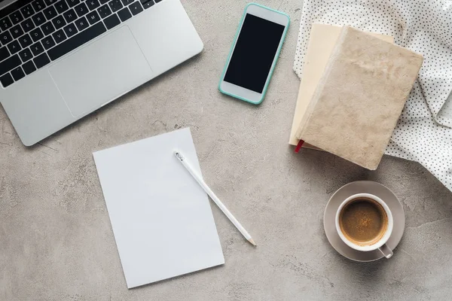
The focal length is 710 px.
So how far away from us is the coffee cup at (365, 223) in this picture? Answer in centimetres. 104.9 centimetres
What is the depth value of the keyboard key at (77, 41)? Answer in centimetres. 103.4 centimetres
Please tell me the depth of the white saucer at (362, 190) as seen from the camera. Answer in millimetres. 1059 millimetres
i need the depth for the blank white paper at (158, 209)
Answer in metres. 1.067 metres
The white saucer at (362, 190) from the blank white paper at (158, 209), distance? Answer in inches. 12.0 inches
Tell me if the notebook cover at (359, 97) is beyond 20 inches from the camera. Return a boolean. true
